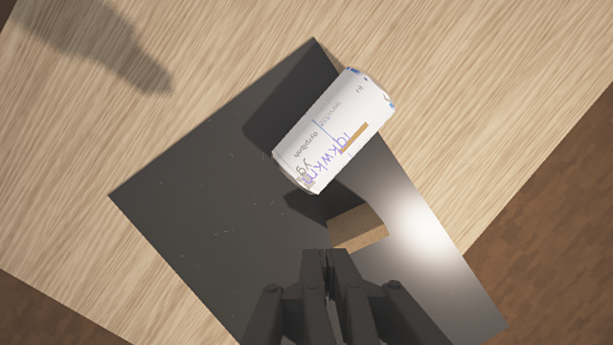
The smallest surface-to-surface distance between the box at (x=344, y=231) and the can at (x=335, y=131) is 4 cm.
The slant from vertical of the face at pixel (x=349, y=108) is 79°.
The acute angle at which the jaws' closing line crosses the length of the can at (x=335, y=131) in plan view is 46°.
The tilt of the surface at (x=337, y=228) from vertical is 0°.
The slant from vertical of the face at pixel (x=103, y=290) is 90°.
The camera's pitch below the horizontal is 80°.
